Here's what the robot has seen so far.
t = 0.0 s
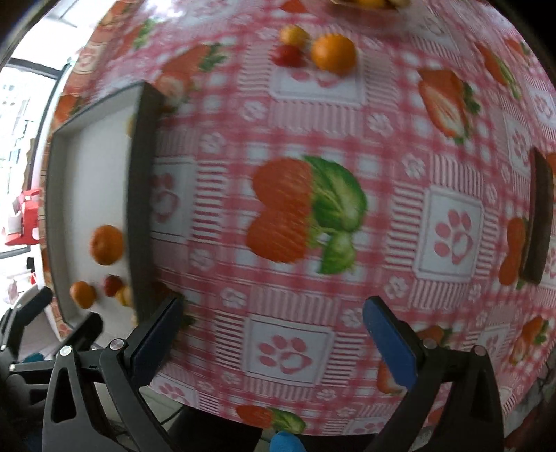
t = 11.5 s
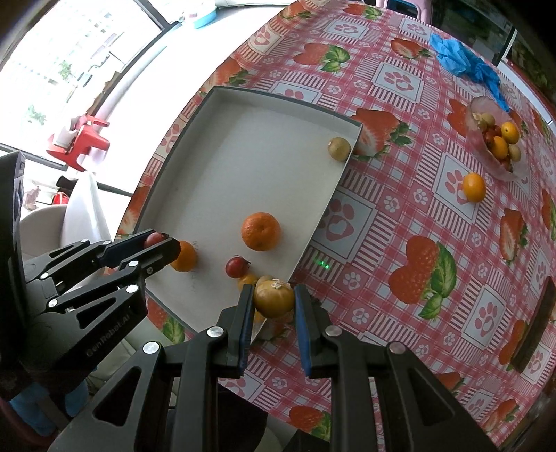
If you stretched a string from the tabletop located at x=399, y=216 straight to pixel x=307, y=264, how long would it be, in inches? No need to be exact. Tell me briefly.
Estimated: 5 inches.
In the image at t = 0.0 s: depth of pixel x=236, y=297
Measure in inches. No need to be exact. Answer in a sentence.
Its depth is about 7 inches.
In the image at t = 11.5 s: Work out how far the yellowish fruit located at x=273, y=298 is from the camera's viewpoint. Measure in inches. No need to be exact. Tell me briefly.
Somewhere near 4 inches.
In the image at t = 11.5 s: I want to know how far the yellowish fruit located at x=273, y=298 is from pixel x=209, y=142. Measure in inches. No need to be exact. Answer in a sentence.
I'd say 10 inches.
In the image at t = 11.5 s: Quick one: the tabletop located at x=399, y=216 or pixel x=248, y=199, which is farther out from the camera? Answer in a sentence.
Pixel x=248, y=199 is farther.
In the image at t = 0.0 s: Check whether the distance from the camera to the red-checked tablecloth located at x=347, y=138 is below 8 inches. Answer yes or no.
Yes
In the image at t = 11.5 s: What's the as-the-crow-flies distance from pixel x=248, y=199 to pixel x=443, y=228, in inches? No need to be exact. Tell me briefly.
Somewhere around 10 inches.
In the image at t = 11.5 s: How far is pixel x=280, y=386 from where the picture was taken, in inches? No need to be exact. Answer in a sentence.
I'd say 9 inches.
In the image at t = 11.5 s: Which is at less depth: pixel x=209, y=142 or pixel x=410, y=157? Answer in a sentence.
The nearer one is pixel x=410, y=157.
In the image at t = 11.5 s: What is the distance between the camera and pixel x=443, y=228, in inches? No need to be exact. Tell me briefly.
8 inches.
